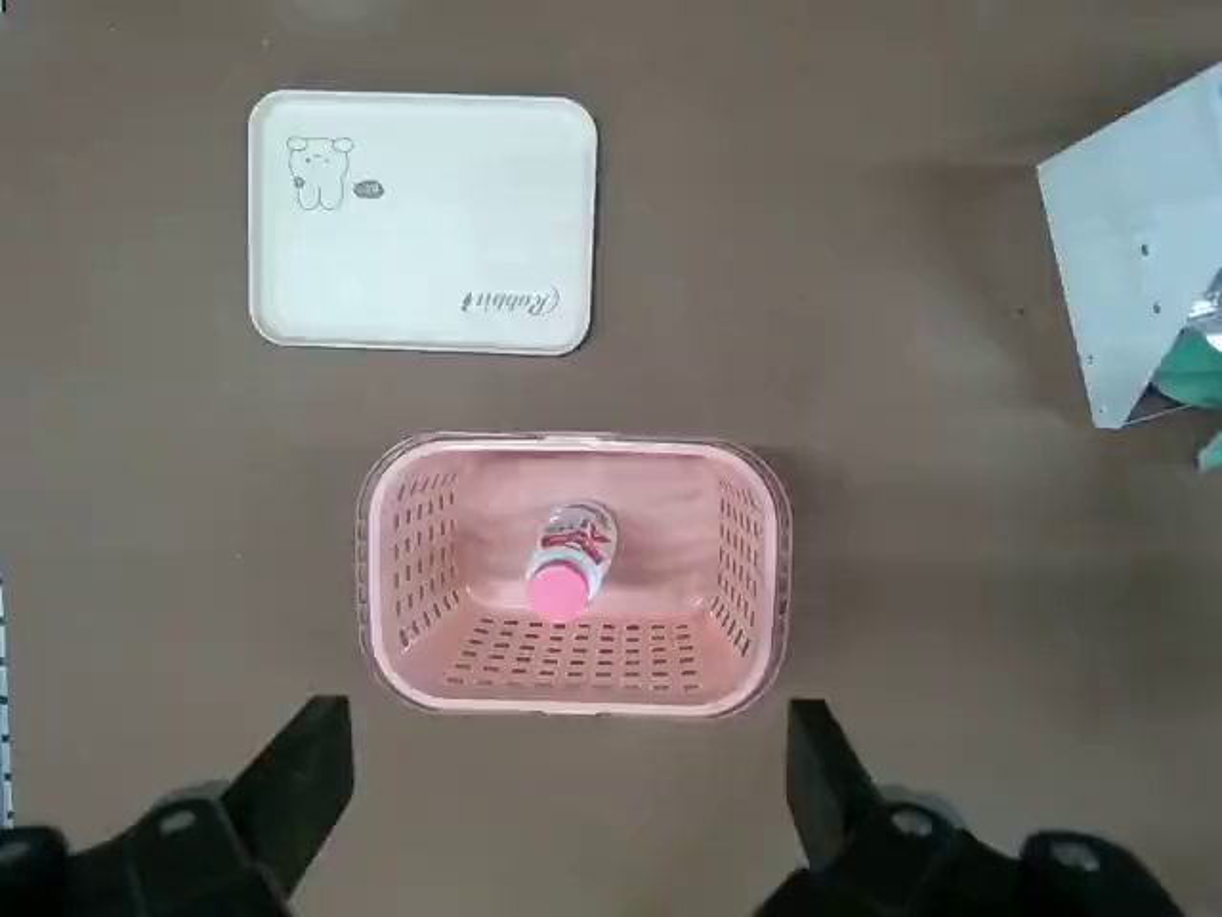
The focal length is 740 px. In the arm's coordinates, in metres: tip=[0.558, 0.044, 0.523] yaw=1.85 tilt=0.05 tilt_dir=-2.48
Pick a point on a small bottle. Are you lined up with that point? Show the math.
Small bottle: pixel (575, 549)
Going straight down, the gripper lands at: (626, 481)
Offset right in the picture ≈ -0.032 m
Offset up in the picture ≈ -0.031 m
Picture right, in the arm's axes = (cos(yaw), sin(yaw)) = (cos(1.85), sin(1.85)) = (-0.276, 0.961)
Picture up, in the arm's axes = (-sin(yaw), cos(yaw)) = (-0.961, -0.276)
Move = offset right * picture right + offset up * picture up = -0.032 * (-0.276, 0.961) + (-0.031) * (-0.961, -0.276) = (0.039, -0.022) m
Target = tip + move = (0.558, 0.044) + (0.039, -0.022) = (0.597, 0.022) m
Distance to move = sqrt(0.039^2 + (-0.022)^2) = 0.045 m
Lined up (within 0.02 m)? 0.045 >= 0.02, so no
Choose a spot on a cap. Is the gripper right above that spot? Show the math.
Cap: pixel (558, 593)
Going straight down, the gripper lands at: (626, 481)
Offset right in the picture ≈ -0.040 m
Offset up in the picture ≈ -0.053 m
Picture right, in the arm's axes = (cos(yaw), sin(yaw)) = (cos(1.85), sin(1.85)) = (-0.276, 0.961)
Picture up, in the arm's axes = (-sin(yaw), cos(yaw)) = (-0.961, -0.276)
Move = offset right * picture right + offset up * picture up = -0.040 * (-0.276, 0.961) + (-0.053) * (-0.961, -0.276) = (0.062, -0.024) m
Target = tip + move = (0.558, 0.044) + (0.062, -0.024) = (0.620, 0.020) m
Distance to move = sqrt(0.062^2 + (-0.024)^2) = 0.066 m
Lined up (within 0.02 m)? 0.066 >= 0.02, so no
